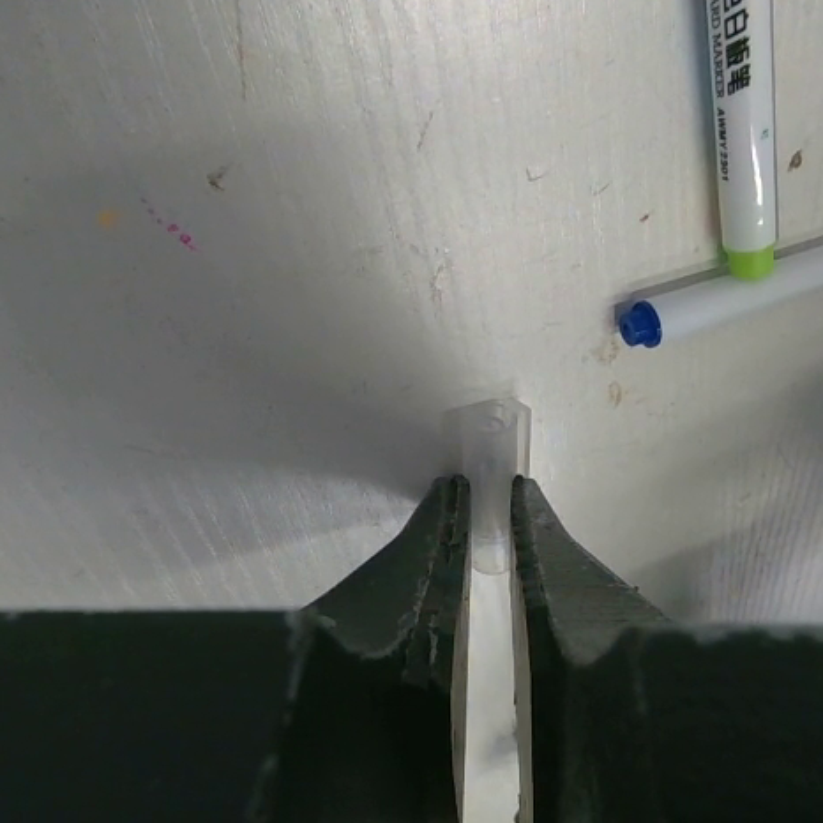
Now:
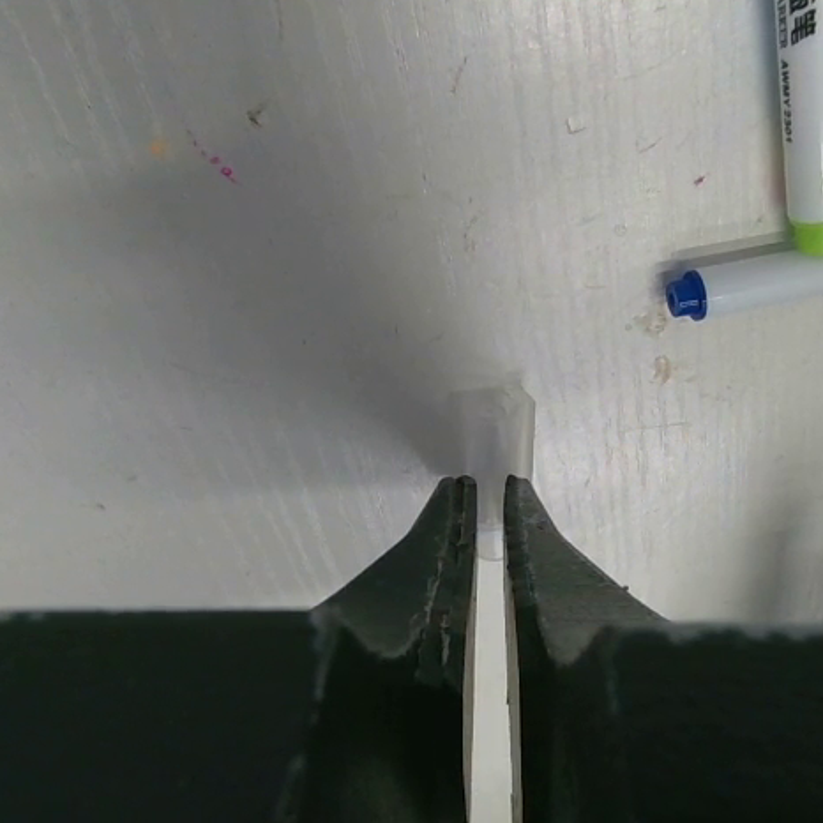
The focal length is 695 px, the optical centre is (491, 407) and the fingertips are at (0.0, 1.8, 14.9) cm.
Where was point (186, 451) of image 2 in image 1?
[139, 535]
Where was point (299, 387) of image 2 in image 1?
[264, 452]
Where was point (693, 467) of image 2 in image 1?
[641, 480]
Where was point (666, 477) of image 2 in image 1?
[618, 493]
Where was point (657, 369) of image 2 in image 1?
[611, 395]
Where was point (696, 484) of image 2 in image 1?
[644, 496]
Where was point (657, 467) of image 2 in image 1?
[610, 484]
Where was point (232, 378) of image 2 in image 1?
[191, 453]
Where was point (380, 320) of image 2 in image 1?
[349, 375]
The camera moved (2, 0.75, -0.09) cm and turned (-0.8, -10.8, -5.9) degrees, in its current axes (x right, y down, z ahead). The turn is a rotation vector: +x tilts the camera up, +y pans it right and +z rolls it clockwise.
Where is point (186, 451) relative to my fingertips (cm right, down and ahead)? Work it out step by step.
Match in image 1: (139, 535)
Lens distortion: small
With the camera's turn undone = (139, 535) rotated by (0.8, 10.8, 5.9) degrees = (282, 488)
Disparity in x = 282 − 186 = 96 px
Pixels from centre = 282 − 491 = -209 px
Depth = (focal length × move right − pixels from centre × move ahead) / disparity = (695 × 2 − (-209) × (-0.09)) / 96 = (1390 − 18.81) / 96 = 1371.19 / 96 = 14.3 cm
Right of the camera = (x − centre x) × depth / focal length = (186 − 491) × 14.3 / 695 = -6.3 cm
Down from the camera = (y − centre y) × depth / focal length = (451 − 407) × 14.3 / 695 = 0.9 cm
From the fingertips = (right, down, depth) − fingertips = (-6.3, 0.9, 14.3) − (0.0, 1.8, 14.9) = (-6.3, -0.9, -0.6) cm
Between the fingers? no
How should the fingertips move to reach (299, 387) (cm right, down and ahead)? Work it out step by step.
Match in image 1: (264, 452)
Lens distortion: small
With the camera's turn undone = (264, 452) rotated by (0.8, 10.8, 5.9) degrees = (399, 425)
Disparity in x = 399 − 299 = 100 px
Pixels from centre = 399 − 491 = -92 px
Depth = (focal length × move right − pixels from centre × move ahead) / disparity = (695 × 2 − (-92) × (-0.09)) / 100 = (1390 − 8.28) / 100 = 1381.72 / 100 = 13.8 cm
Right of the camera = (x − centre x) × depth / focal length = (299 − 491) × 13.8 / 695 = -3.8 cm
Down from the camera = (y − centre y) × depth / focal length = (387 − 407) × 13.8 / 695 = -0.4 cm
From the fingertips = (right, down, depth) − fingertips = (-3.8, -0.4, 13.8) − (0.0, 1.8, 14.9) = (-3.8, -2.2, -1.1) cm
Between the fingers? no
